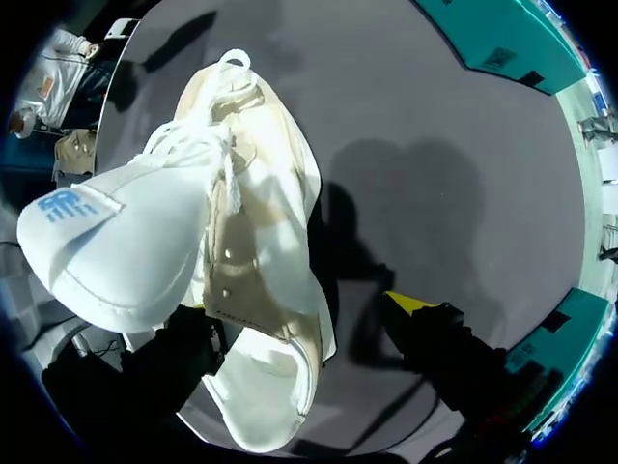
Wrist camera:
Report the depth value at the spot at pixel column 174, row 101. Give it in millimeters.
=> 179mm
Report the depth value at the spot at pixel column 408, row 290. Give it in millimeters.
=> 163mm
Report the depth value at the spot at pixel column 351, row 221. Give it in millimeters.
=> 166mm
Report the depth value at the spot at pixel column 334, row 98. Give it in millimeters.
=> 162mm
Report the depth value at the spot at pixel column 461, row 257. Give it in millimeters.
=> 156mm
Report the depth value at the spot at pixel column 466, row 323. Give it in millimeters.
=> 157mm
